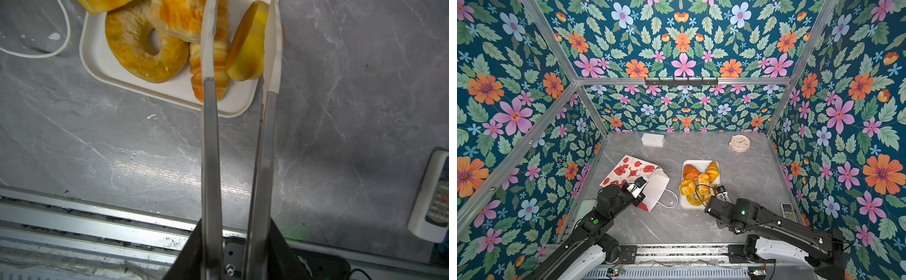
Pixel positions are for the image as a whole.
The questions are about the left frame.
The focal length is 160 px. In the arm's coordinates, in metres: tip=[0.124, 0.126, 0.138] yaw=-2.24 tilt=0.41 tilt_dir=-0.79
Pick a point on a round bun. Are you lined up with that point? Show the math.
Round bun: pixel (247, 44)
Where the gripper would land: (228, 167)
Error right in the image ≈ 0.020 m
Error up in the image ≈ 0.133 m
Image right, in the arm's axes = (cos(yaw), sin(yaw)) = (cos(-2.24), sin(-2.24)) = (-0.620, -0.784)
Image up, in the arm's axes = (-sin(yaw), cos(yaw)) = (0.784, -0.620)
Move = error right × image right + error up × image up = 0.020 × (-0.620, -0.784) + 0.133 × (0.784, -0.620) = (0.092, -0.098) m
Goal = tip + move = (0.124, 0.126) + (0.092, -0.098) = (0.216, 0.028) m
Distance to move = √(0.092² + (-0.098)²) = 0.134 m
Lined up (within 0.02 m)? 0.134 ≥ 0.02, so no
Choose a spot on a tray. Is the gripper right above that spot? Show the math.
Tray: pixel (116, 70)
Where the gripper would land: (228, 167)
Error right in the image ≈ -0.146 m
Error up in the image ≈ 0.124 m
Image right, in the arm's axes = (cos(yaw), sin(yaw)) = (cos(-2.24), sin(-2.24)) = (-0.620, -0.784)
Image up, in the arm's axes = (-sin(yaw), cos(yaw)) = (0.784, -0.620)
Move = error right × image right + error up × image up = -0.146 × (-0.620, -0.784) + 0.124 × (0.784, -0.620) = (0.188, 0.038) m
Goal = tip + move = (0.124, 0.126) + (0.188, 0.038) = (0.312, 0.164) m
Distance to move = √(0.188² + 0.038²) = 0.192 m
Lined up (within 0.02 m)? 0.192 ≥ 0.02, so no
